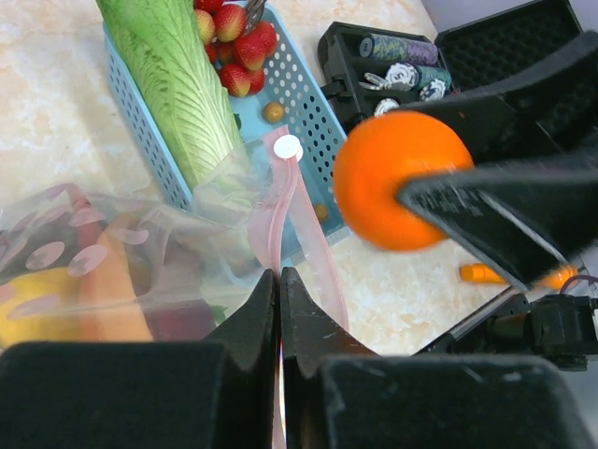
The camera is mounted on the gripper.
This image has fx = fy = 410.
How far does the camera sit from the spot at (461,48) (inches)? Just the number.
27.0
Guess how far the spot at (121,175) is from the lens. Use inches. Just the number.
16.6
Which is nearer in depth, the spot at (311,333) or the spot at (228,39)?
spot at (311,333)
